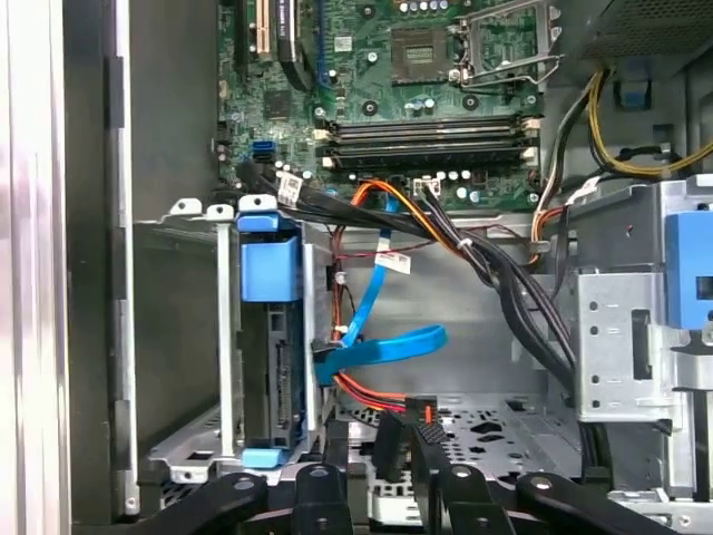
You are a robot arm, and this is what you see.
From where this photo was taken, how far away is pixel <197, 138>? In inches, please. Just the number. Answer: 11.9
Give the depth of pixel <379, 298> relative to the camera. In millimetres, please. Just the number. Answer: 351
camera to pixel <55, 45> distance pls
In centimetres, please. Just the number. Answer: 38.5
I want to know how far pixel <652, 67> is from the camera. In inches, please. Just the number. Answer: 12.0
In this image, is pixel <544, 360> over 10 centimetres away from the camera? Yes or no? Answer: Yes.
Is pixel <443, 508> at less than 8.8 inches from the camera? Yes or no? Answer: Yes.
